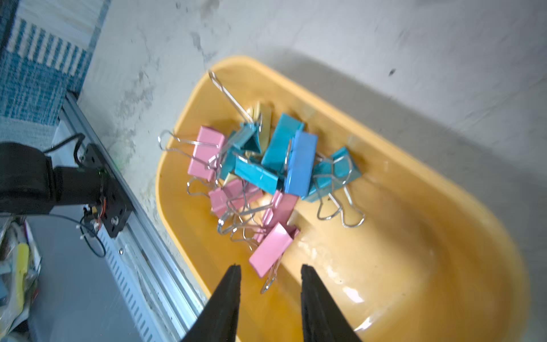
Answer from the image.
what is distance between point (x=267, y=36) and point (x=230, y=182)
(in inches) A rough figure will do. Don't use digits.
six inches
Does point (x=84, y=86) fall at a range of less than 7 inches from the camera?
nope
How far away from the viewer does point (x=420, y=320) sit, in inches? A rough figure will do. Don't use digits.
five inches
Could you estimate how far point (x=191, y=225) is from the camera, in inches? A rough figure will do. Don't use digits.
eight inches
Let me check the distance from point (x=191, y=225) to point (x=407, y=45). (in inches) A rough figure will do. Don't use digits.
ten inches
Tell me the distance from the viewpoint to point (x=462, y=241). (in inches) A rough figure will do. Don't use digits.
five inches
